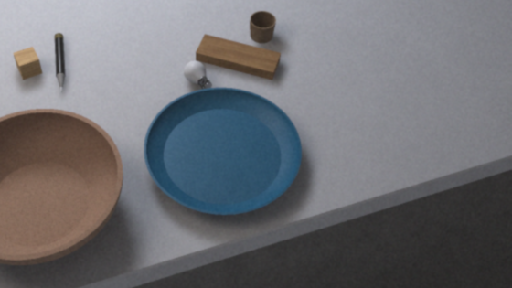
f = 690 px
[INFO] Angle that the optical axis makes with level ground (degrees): 53
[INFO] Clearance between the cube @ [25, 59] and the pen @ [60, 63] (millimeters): 15
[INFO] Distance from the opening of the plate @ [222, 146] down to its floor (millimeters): 13
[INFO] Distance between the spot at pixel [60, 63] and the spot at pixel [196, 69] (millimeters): 155
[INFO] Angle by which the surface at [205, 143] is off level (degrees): 0
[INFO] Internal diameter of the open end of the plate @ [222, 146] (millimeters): 156
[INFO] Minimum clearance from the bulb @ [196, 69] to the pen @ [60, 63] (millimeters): 134
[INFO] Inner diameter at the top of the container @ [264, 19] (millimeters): 28
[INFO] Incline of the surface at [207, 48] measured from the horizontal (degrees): 0
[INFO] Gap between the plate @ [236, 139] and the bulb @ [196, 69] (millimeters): 5
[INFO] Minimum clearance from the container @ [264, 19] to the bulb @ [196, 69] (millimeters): 81
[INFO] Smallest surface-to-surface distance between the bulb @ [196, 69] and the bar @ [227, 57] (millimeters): 16
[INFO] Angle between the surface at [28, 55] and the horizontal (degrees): 0
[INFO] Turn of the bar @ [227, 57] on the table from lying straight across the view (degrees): 16
